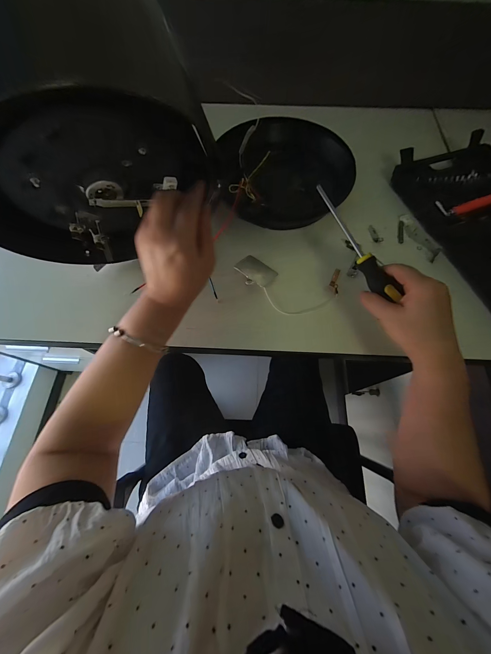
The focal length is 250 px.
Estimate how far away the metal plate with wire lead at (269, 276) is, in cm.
38.2
